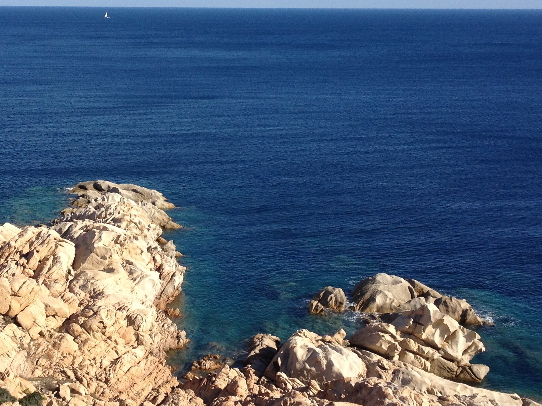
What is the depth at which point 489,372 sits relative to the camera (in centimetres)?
5723

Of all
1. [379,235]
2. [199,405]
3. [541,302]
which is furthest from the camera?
[379,235]

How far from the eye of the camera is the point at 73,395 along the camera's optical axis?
46352 mm

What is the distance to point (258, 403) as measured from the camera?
4659 cm

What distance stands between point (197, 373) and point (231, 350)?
5412mm

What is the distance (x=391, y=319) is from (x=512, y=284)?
50.1 ft

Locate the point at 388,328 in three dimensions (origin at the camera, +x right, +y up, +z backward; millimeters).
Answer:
(8659, -9374, -57706)

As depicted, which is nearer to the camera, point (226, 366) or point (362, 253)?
point (226, 366)

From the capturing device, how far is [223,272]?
71.4 m

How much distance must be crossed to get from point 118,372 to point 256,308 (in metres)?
16.6

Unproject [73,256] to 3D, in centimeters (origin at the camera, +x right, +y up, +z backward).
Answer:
(-1613, -436, -6009)

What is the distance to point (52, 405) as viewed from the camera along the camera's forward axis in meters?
43.3

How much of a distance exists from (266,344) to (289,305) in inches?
374

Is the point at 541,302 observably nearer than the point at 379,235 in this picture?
Yes

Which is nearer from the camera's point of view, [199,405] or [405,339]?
[199,405]

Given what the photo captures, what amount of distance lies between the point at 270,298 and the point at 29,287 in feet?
71.0

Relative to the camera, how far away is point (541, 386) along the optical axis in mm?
55643

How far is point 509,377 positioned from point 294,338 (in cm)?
1637

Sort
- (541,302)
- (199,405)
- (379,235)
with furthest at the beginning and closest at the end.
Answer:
(379,235)
(541,302)
(199,405)

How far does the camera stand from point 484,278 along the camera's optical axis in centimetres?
7188

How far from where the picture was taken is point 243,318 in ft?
207

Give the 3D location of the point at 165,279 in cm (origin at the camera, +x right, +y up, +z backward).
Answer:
(-923, -670, -6501)

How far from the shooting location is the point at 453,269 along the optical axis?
73.6 metres
